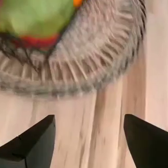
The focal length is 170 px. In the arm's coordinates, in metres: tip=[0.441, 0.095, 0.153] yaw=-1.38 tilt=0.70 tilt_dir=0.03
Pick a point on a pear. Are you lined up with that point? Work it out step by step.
Pear: at (37, 16)
Spot straight below the gripper: (69, 136)
Error right in the image ≈ -0.045 m
Error up in the image ≈ 0.096 m
Image right, in the arm's axes = (cos(yaw), sin(yaw)) = (cos(-1.38), sin(-1.38)) = (0.190, -0.982)
Image up, in the arm's axes = (-sin(yaw), cos(yaw)) = (0.982, 0.190)
Move = error right * image right + error up * image up = -0.045 * (0.190, -0.982) + 0.096 * (0.982, 0.190) = (0.086, 0.062) m
New position = tip + move = (0.441, 0.095) + (0.086, 0.062) = (0.527, 0.157) m
Length of the move = sqrt(0.086^2 + 0.062^2) = 0.106 m
Lined up (within 0.02 m)? 0.106 >= 0.02, so no
